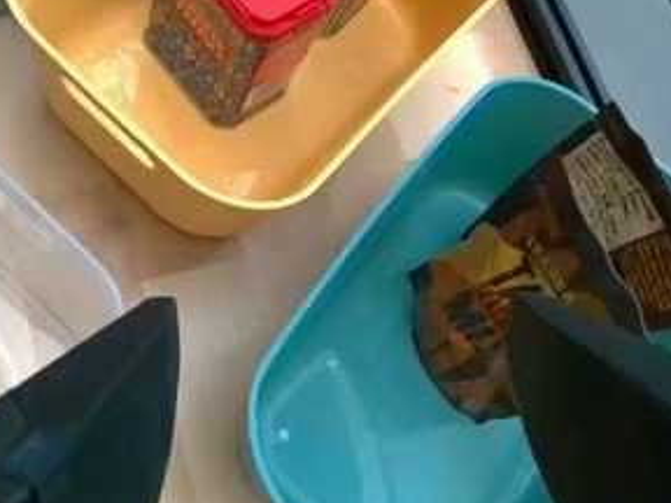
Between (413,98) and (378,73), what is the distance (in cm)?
2.3

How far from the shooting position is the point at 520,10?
42.8cm

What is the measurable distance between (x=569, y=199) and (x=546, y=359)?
0.16 m

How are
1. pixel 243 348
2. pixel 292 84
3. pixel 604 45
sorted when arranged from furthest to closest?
pixel 604 45, pixel 292 84, pixel 243 348

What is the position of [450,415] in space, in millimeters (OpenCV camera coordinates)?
(49, 71, 340)

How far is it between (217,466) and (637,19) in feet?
5.52

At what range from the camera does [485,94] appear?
30.3 centimetres

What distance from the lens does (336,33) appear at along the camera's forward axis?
0.38 meters

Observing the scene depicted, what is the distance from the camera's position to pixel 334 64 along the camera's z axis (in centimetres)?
37.7

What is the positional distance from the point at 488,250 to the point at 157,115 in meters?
0.16

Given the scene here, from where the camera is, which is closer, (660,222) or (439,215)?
(660,222)

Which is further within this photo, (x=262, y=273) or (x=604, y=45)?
(x=604, y=45)

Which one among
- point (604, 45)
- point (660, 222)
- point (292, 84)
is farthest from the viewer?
point (604, 45)

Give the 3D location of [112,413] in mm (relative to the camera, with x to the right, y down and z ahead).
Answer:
(-22, 16, 73)

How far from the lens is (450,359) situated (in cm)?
32.5

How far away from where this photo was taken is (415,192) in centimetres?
36.0

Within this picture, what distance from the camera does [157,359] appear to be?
0.09 meters

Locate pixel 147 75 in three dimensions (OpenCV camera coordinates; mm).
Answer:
(-88, -82, 342)

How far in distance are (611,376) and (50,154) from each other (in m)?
0.28

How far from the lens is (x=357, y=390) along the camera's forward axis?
33.0 centimetres

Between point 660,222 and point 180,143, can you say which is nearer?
point 660,222

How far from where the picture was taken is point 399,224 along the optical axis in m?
0.36

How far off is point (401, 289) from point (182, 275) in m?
0.10
